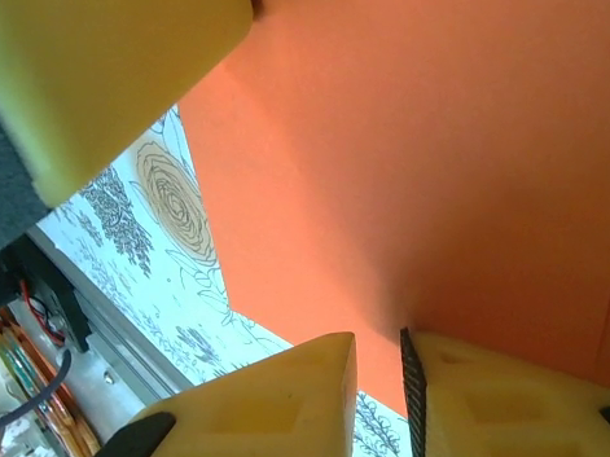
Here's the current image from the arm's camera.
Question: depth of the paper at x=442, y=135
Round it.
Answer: approximately 0.07 m

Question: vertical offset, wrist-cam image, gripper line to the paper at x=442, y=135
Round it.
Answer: 0.05 m up

